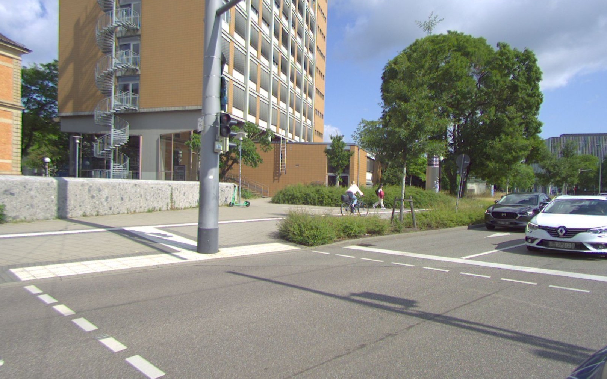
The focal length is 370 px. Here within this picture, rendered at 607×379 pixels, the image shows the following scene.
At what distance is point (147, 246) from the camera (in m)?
8.63

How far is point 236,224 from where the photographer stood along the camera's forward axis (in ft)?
42.6

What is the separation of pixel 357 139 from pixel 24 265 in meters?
10.6

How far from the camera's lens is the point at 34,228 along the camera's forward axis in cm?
1017

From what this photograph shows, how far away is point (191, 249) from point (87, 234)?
3316 millimetres

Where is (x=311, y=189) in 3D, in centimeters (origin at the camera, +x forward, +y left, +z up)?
(2714, -51, 3)

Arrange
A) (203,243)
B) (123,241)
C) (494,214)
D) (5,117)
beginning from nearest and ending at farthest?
(203,243)
(123,241)
(494,214)
(5,117)

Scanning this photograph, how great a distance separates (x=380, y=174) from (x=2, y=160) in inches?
1534

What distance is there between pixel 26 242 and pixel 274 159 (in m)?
27.0

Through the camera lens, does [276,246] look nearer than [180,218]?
Yes

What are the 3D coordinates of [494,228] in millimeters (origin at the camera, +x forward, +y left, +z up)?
(15941, -7838, -1540)

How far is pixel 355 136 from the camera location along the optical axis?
13549 millimetres

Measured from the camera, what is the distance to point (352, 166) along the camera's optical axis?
1323 inches

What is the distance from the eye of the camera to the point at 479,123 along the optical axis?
38636 mm

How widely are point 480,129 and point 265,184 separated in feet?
96.7

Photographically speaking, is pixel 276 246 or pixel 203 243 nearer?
pixel 203 243

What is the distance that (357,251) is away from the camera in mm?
9223

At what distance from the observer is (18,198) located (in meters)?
11.2

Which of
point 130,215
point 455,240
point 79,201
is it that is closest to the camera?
point 455,240

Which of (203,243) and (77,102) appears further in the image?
(77,102)

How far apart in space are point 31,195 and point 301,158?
2459cm

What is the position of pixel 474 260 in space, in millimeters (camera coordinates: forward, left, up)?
(8351, -3692, -1486)

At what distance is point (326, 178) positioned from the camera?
34173 mm
